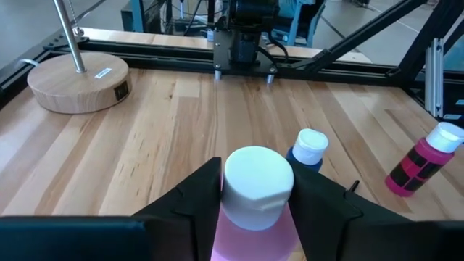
To correct an aim that landed on the pink bottle at <431, 153> when the white cap at <258, 171> was the target, which way in the image should it move, right or left?
Answer: Left
Cutting a taut straight cable from the camera to each object, which object, the pink bottle at <431, 153> or the white cap at <258, 171>, gets the shorter cable?
Answer: The white cap
Would the white cap at <258, 171> need a longer hook than the pink bottle at <431, 153> to pull it in to the camera?
Answer: No
If this photo were cut into a left photo and a right photo, which one, right or left, would the pink bottle at <431, 153> mostly fit into?
Answer: Right
